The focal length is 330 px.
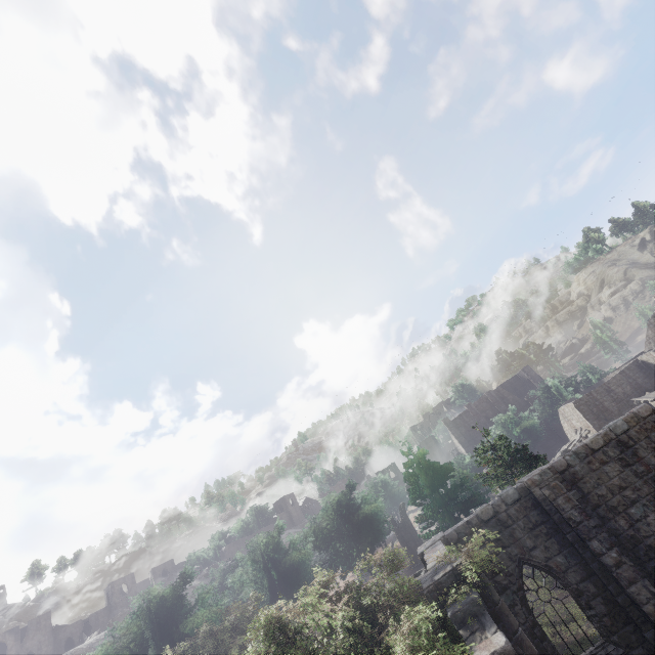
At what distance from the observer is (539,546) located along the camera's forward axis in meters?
12.0

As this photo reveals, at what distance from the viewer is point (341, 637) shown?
7.73m

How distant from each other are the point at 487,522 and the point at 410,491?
57.7 ft

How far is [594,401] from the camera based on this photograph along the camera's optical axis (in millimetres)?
36781

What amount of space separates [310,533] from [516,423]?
3378 cm

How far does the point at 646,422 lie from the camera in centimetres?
1298

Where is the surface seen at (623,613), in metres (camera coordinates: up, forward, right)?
(-9.45, 10.82, 9.79)

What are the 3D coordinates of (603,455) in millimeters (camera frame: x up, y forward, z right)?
(-5013, 12781, 10764)

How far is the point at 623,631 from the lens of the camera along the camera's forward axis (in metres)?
10.6

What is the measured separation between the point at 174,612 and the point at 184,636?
195 centimetres

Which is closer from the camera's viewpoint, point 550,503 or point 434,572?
point 434,572

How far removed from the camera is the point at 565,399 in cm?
4881

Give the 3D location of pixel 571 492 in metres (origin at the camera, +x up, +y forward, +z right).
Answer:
(-6.18, 12.24, 9.12)

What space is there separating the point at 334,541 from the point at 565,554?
34969 mm

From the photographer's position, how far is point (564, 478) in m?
12.7

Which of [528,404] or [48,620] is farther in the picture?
[48,620]

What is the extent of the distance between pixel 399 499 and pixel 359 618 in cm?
6564

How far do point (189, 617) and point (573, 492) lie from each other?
3260 centimetres

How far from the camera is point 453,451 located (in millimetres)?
79562

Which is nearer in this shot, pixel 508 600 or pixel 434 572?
pixel 434 572

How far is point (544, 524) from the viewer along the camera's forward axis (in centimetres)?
1224

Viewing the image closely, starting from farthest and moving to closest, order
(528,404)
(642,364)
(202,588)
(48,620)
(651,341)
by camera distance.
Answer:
(48,620)
(528,404)
(651,341)
(642,364)
(202,588)

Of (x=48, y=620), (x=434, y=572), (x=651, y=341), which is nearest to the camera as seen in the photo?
(x=434, y=572)
